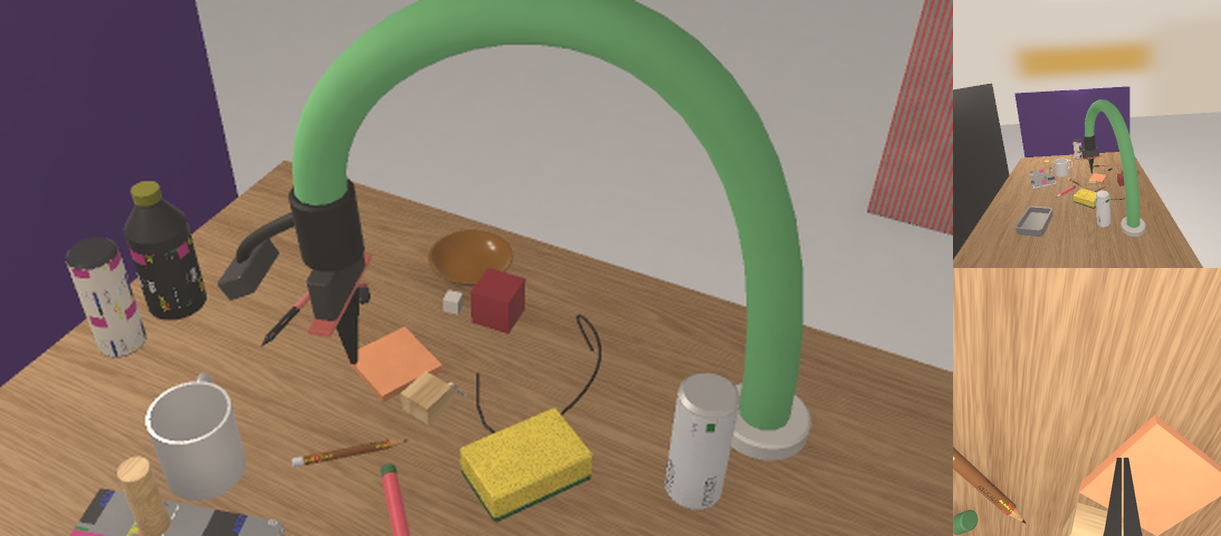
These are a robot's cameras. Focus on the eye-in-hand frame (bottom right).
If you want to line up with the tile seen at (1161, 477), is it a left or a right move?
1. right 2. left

1

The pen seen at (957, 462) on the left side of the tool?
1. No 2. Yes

2

